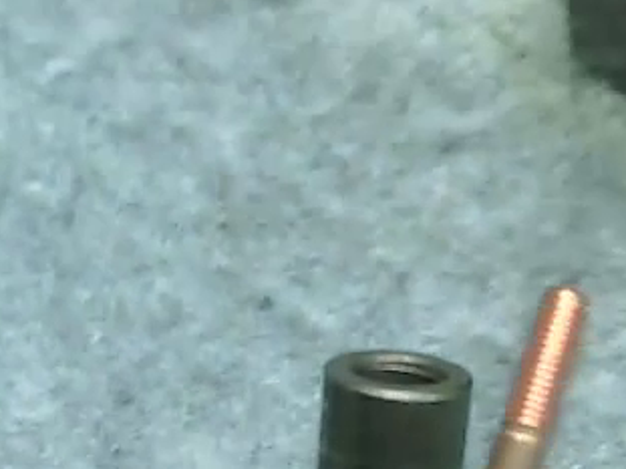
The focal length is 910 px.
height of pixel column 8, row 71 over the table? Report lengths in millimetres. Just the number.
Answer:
0
